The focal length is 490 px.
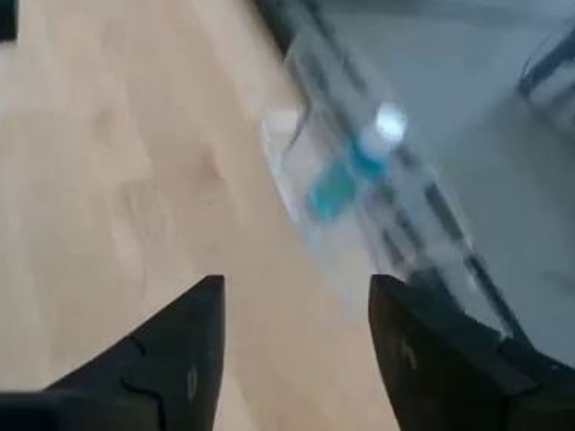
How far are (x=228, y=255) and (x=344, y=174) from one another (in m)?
0.098

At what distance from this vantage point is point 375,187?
0.343m

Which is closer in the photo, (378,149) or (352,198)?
(378,149)

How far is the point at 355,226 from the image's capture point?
377 millimetres

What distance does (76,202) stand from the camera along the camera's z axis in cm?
30.1

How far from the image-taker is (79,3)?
40.0 centimetres

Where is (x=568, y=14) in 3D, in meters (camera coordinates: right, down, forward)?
(1.895, -1.369, 3.424)

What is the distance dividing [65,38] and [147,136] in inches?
4.41

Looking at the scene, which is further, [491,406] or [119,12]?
[119,12]

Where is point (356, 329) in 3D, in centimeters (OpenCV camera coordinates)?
(4.6, 7.8, 33.8)

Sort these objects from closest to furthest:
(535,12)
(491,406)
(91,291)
(491,406), (91,291), (535,12)

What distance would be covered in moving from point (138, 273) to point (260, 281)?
0.266ft

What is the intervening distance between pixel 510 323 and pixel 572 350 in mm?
247

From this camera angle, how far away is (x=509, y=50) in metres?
2.778

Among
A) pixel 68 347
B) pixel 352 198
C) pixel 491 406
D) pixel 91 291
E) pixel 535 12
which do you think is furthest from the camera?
pixel 535 12

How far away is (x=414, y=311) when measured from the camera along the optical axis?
8.7 cm

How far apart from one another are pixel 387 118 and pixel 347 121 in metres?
0.037

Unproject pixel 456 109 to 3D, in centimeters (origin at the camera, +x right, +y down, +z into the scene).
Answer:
(74.8, -47.5, 222.9)

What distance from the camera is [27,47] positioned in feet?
1.157

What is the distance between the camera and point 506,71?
2633 mm

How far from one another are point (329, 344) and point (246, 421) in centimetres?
7.7

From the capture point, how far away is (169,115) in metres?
0.374

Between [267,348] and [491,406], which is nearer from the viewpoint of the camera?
[491,406]
